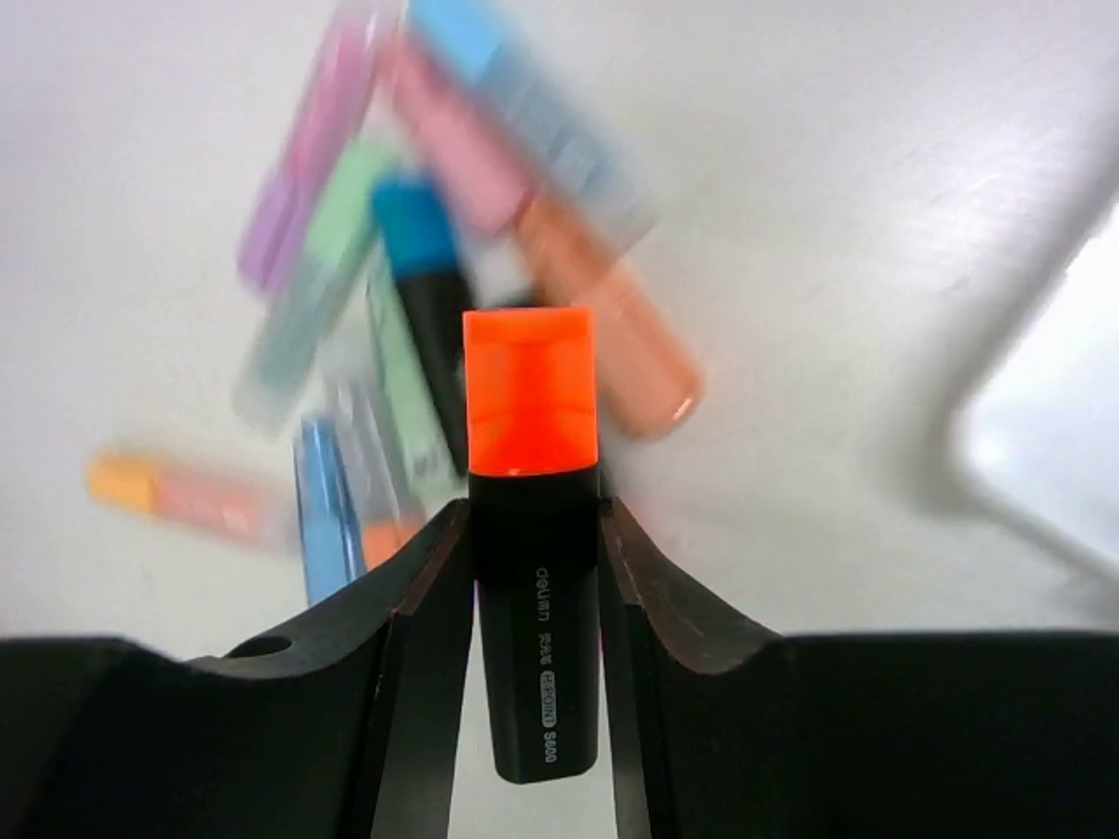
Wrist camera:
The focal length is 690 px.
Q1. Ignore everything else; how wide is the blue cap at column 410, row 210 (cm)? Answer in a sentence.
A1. From the image, the width of the blue cap at column 410, row 210 is estimated at 2.3 cm.

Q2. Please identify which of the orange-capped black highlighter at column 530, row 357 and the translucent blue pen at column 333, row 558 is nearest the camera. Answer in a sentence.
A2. Of the orange-capped black highlighter at column 530, row 357 and the translucent blue pen at column 333, row 558, nearest the camera position is the orange-capped black highlighter.

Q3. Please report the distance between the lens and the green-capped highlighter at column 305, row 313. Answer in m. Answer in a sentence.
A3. The depth of the green-capped highlighter at column 305, row 313 is 0.259 m.

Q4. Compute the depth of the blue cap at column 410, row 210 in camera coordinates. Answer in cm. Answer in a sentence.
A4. The blue cap at column 410, row 210 is at a depth of 23.2 cm.

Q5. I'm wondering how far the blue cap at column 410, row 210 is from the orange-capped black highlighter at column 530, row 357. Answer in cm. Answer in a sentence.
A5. Measured in 3D, the distance from the orange-capped black highlighter at column 530, row 357 to the blue cap at column 410, row 210 is 12.4 cm.

